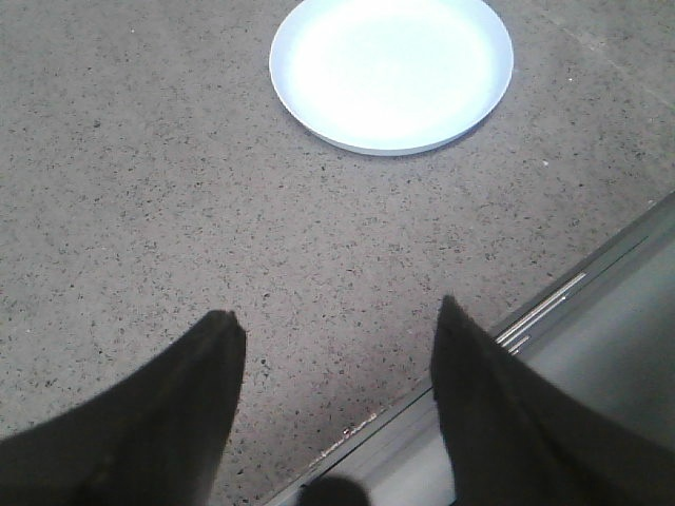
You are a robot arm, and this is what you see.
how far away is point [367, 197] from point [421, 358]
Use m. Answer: Approximately 0.115 meters.
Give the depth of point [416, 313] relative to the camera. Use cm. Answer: Approximately 31.5 centimeters.
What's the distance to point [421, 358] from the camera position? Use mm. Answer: Approximately 302 millimeters.
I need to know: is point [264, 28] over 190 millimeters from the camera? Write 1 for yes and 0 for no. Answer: 1
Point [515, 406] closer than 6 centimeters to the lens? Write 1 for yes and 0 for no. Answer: 0
